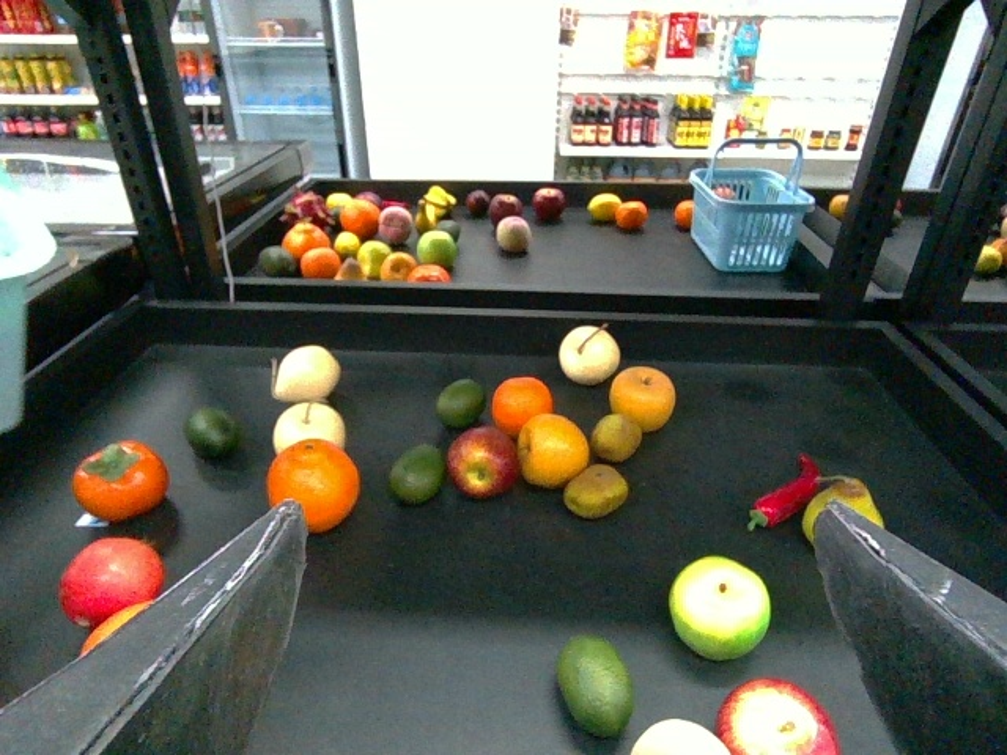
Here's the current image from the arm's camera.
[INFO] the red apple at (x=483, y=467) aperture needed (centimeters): 8
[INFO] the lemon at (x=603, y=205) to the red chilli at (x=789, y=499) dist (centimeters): 114
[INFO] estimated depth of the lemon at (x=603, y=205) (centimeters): 166
